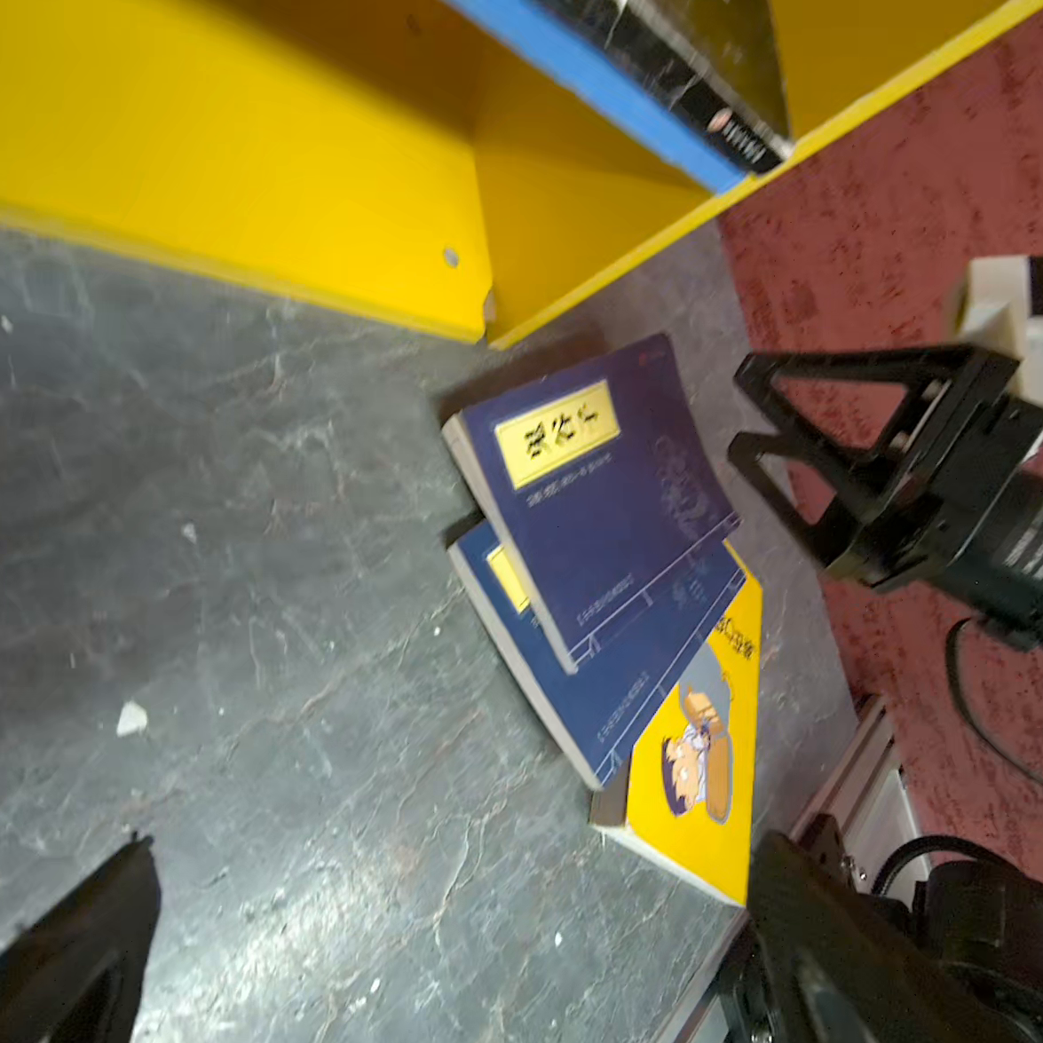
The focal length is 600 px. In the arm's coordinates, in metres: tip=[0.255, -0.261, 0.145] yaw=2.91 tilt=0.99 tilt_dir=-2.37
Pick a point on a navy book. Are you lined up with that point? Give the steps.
Navy book: pixel (577, 453)
Going straight down, the gripper lands at: (181, 809)
Gap right in the image ≈ 0.177 m
Gap up in the image ≈ 0.158 m
Image right, in the arm's axes = (cos(yaw), sin(yaw)) = (cos(2.91), sin(2.91)) = (-0.973, 0.230)
Image up, in the arm's axes = (-sin(yaw), cos(yaw)) = (-0.230, -0.973)
Move = gap right × image right + gap up × image up = 0.177 × (-0.973, 0.230) + 0.158 × (-0.230, -0.973) = (-0.209, -0.113) m
Goal = tip + move = (0.255, -0.261) + (-0.209, -0.113) = (0.046, -0.374) m
Length of the move = √((-0.209)² + (-0.113)²) = 0.238 m
Lined up (within 0.02 m)? 0.238 ≥ 0.02, so no
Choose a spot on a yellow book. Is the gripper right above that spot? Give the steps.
Yellow book: pixel (671, 808)
Going straight down, the gripper lands at: (181, 809)
Gap right in the image ≈ 0.258 m
Gap up in the image ≈ -0.015 m
Image right, in the arm's axes = (cos(yaw), sin(yaw)) = (cos(2.91), sin(2.91)) = (-0.973, 0.230)
Image up, in the arm's axes = (-sin(yaw), cos(yaw)) = (-0.230, -0.973)
Move = gap right × image right + gap up × image up = 0.258 × (-0.973, 0.230) + (-0.015) × (-0.230, -0.973) = (-0.248, 0.074) m
Goal = tip + move = (0.255, -0.261) + (-0.248, 0.074) = (0.007, -0.187) m
Length of the move = √((-0.248)² + 0.074²) = 0.259 m
Lined up (within 0.02 m)? 0.259 ≥ 0.02, so no
